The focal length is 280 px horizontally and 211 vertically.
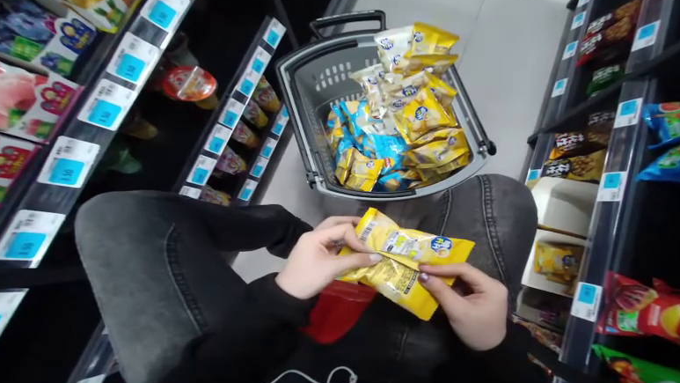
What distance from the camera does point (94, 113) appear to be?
427 millimetres

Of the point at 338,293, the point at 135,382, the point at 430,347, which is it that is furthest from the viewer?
the point at 338,293

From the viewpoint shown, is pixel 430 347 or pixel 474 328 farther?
pixel 430 347

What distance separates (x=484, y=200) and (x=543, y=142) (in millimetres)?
728

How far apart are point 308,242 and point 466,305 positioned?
6.32 inches

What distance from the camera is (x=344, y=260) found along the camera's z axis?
0.847 feet

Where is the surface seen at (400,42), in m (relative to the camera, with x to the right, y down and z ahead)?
(0.125, -0.403, 0.594)

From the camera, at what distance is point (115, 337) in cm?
32.9

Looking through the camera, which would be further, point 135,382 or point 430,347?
point 135,382

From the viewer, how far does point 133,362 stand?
31.5 cm

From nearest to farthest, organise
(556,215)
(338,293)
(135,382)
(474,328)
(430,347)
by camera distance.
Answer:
(474,328), (430,347), (135,382), (338,293), (556,215)

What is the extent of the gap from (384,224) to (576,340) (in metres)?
0.501

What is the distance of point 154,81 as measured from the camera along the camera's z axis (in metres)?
0.588

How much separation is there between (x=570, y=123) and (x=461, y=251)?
90.1cm

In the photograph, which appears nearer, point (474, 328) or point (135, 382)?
point (474, 328)

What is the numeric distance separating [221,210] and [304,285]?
35.6 centimetres

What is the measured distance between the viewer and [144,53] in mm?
446

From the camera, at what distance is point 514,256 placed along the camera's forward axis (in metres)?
0.309

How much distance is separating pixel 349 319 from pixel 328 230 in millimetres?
245

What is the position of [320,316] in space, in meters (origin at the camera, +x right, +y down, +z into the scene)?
(-0.029, 0.250, 0.421)

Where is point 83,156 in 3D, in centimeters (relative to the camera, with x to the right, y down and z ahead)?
(-33.5, -6.0, 42.5)

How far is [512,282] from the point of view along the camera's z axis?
0.992 feet

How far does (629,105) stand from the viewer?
525 millimetres
